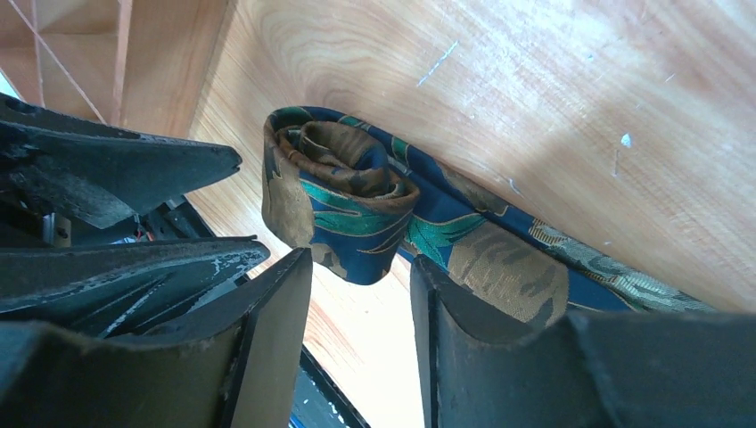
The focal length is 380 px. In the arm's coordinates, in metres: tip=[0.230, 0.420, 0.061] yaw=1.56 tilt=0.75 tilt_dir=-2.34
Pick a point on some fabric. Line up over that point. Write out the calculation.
Fabric: pixel (365, 202)
Going straight down, the gripper lands at: (364, 254)
Error right in the picture ≈ 0.004 m
Error up in the picture ≈ 0.023 m
Picture right, in the arm's axes = (cos(yaw), sin(yaw)) = (cos(1.56), sin(1.56)) = (0.011, 1.000)
Picture up, in the arm's axes = (-sin(yaw), cos(yaw)) = (-1.000, 0.011)
Move = error right * picture right + error up * picture up = 0.004 * (0.011, 1.000) + 0.023 * (-1.000, 0.011) = (-0.023, 0.004) m
New position = tip + move = (0.230, 0.420) + (-0.023, 0.004) = (0.207, 0.424) m
Length of the move = sqrt((-0.023)^2 + 0.004^2) = 0.023 m
Lined up already (within 0.02 m)? 0.023 >= 0.02, so no
